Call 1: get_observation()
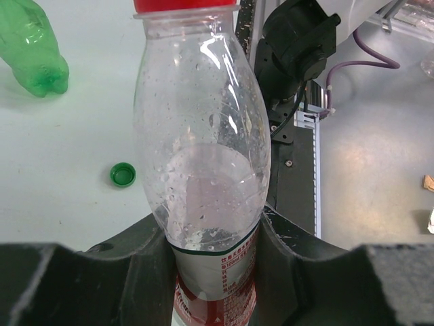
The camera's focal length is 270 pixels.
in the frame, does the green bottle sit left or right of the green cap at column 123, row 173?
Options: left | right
left

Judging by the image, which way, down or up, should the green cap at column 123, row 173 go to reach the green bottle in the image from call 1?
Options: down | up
up

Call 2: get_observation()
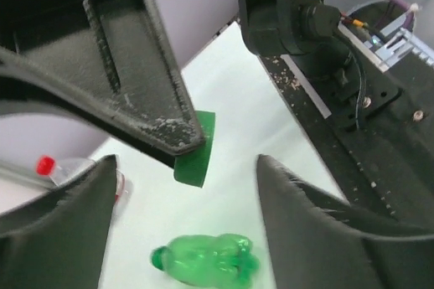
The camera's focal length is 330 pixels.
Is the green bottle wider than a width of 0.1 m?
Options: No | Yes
No

